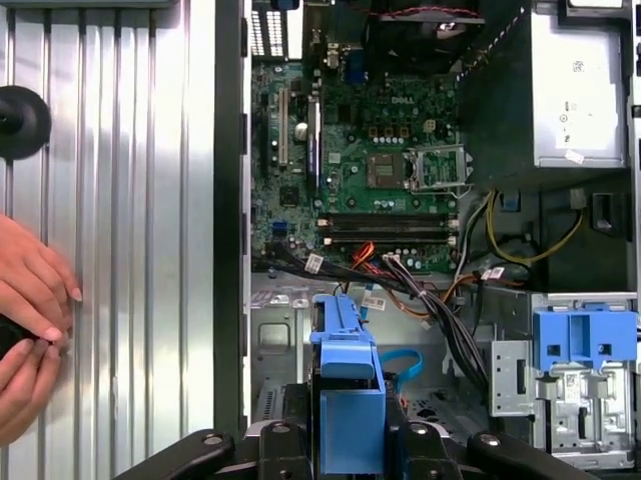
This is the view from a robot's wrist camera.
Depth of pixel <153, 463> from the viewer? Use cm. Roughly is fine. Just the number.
9
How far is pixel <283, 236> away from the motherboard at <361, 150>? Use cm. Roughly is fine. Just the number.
13
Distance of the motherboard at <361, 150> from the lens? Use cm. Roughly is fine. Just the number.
46
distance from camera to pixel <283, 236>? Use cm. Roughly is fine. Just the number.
45
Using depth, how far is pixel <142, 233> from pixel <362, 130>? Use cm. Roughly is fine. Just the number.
28
